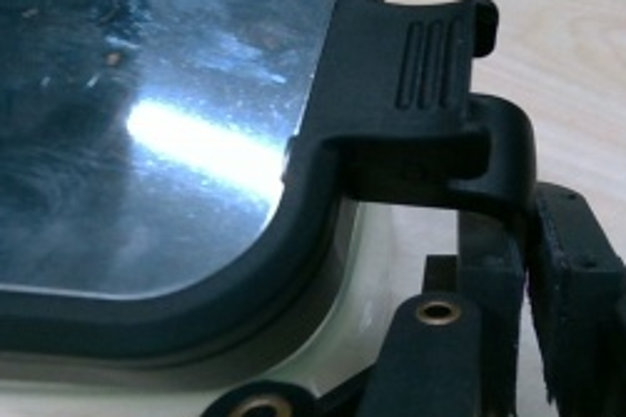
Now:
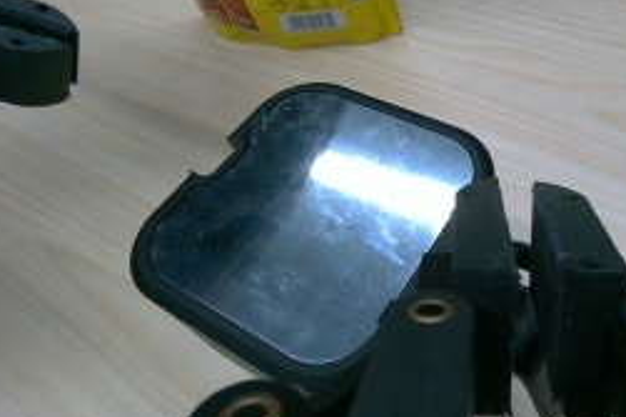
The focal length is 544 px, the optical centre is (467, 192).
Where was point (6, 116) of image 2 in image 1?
out of view
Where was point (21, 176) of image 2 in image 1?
out of view
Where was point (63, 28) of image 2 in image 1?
out of view
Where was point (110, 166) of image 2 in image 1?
out of view
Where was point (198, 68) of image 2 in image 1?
out of view
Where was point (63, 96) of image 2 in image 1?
out of view
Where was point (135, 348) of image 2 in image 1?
out of view
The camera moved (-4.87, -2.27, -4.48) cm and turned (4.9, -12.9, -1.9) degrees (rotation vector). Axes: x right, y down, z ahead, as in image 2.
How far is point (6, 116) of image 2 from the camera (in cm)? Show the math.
In image 1: out of view, so can't triangulate
Estimated depth ~ 29.2 cm
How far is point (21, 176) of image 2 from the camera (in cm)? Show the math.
In image 1: out of view, so can't triangulate
Estimated depth ~ 26.6 cm
